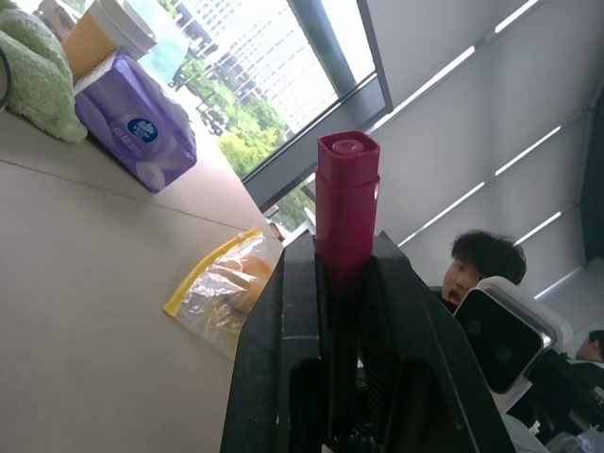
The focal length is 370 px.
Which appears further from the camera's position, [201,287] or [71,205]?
[201,287]

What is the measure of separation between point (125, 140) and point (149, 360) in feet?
0.710

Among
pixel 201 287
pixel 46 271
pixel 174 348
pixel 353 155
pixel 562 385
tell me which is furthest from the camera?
pixel 201 287

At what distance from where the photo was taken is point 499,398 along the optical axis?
0.169m

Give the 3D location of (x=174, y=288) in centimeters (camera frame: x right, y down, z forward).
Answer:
(-10.7, 5.0, 30.9)

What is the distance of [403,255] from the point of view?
81 millimetres

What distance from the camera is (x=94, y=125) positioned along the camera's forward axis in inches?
13.23

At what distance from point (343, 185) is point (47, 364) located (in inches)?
6.90

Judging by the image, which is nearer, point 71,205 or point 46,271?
point 46,271

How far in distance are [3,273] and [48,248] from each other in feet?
0.124

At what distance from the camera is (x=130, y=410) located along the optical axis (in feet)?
0.636

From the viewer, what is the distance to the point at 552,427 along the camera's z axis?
0.156m

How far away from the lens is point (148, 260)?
0.998 feet

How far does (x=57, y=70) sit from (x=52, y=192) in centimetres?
10.3

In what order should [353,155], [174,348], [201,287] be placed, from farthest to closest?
[201,287] > [174,348] > [353,155]

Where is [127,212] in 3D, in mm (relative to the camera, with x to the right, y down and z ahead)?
(-153, -14, 325)

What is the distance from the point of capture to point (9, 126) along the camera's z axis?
26.3 cm

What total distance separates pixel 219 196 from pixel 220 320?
28.4cm

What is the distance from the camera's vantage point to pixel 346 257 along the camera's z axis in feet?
0.257

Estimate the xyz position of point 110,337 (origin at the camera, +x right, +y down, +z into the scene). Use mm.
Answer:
(-111, 63, 215)

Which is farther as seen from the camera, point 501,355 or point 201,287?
point 201,287

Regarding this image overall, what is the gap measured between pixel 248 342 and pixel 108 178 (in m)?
0.324

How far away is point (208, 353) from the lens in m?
0.291
